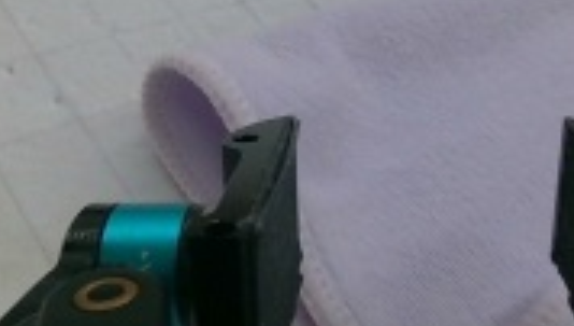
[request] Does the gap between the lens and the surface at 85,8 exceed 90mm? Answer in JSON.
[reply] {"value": true}
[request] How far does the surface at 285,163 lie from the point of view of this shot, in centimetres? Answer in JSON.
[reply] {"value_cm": 9.0}
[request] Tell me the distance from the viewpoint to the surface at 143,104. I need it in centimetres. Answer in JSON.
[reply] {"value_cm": 15.5}
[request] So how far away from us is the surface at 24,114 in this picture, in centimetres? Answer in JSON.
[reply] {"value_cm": 16.2}
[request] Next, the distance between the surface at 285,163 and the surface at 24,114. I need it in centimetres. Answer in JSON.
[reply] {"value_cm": 9.3}
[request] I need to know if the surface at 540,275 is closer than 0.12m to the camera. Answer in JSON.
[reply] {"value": false}
